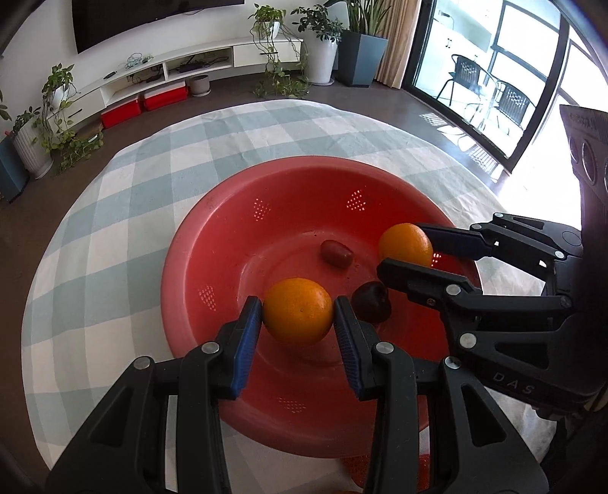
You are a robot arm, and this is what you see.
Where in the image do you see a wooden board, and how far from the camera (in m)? not found
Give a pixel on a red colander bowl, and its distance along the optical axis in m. <227, 236>, 0.16 metres
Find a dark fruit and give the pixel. <371, 301>
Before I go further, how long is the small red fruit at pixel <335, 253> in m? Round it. 0.03
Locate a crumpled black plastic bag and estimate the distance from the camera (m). not in this picture
